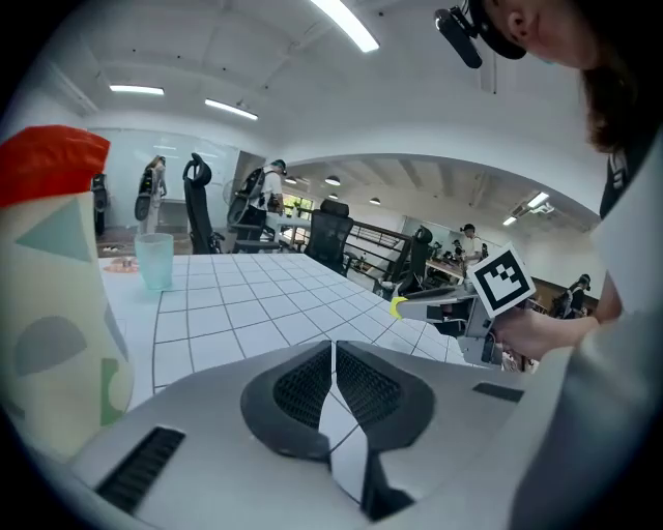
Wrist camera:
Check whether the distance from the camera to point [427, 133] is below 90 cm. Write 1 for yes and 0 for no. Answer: 0
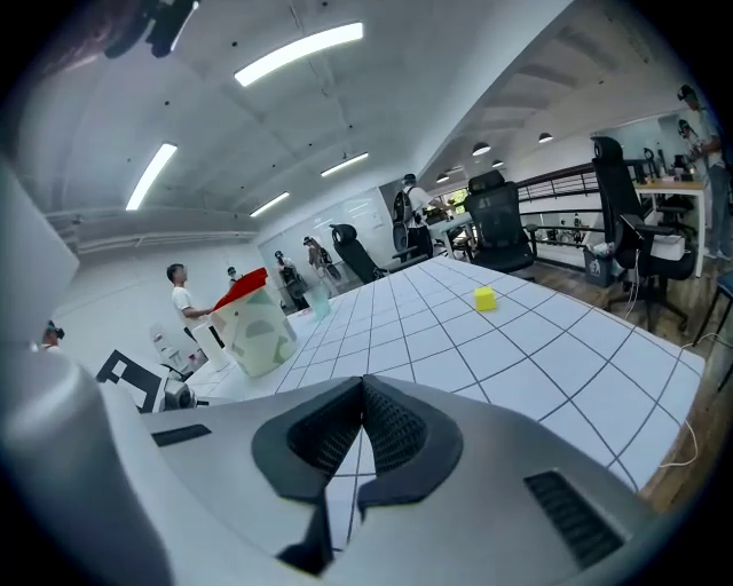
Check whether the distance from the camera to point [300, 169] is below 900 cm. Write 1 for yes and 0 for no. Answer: 1
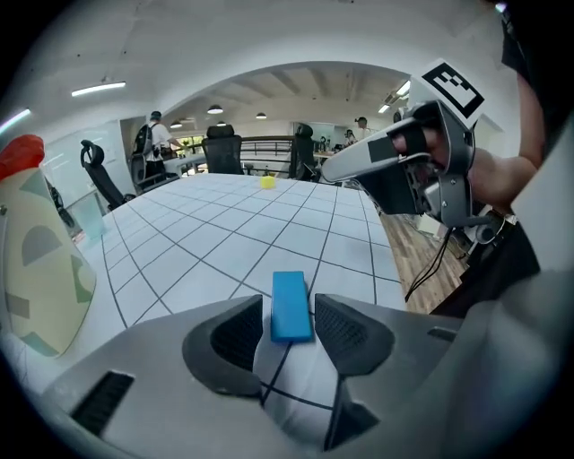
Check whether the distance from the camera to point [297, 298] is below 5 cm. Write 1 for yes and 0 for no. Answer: 0
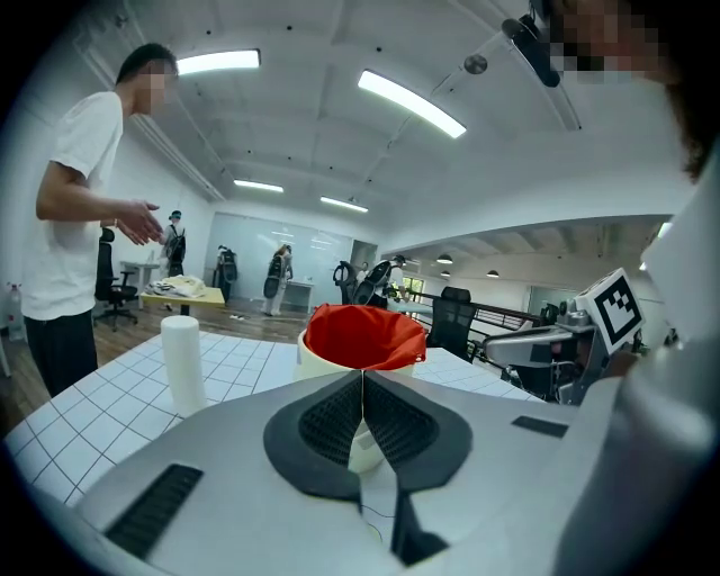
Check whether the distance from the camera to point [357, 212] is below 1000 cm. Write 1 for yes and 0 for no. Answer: 1
